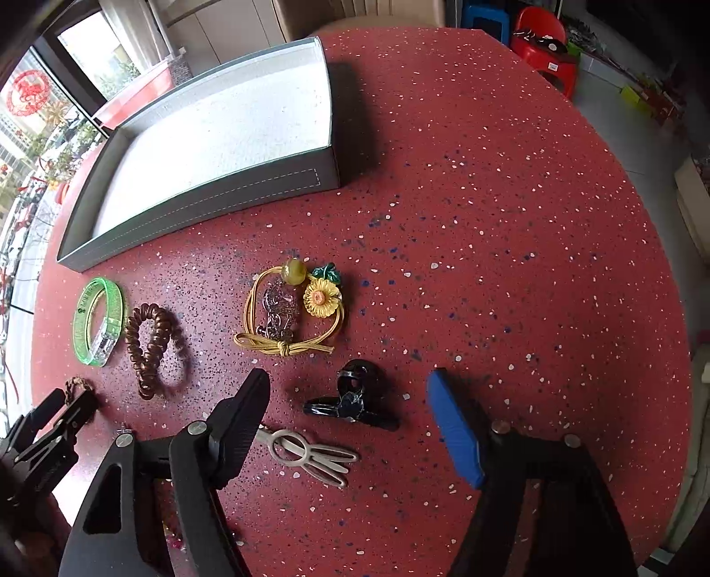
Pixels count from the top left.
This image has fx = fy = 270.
the surface at (140, 444) to the surface at (194, 216) dist = 148 mm
shallower of the surface at (302, 503) and the surface at (194, 216) = the surface at (302, 503)
line length the surface at (441, 294) to the surface at (369, 446) = 84 mm
camera range to the surface at (367, 529) = 105 mm
farther from lens, the surface at (140, 444) or the surface at (369, 446) = the surface at (369, 446)
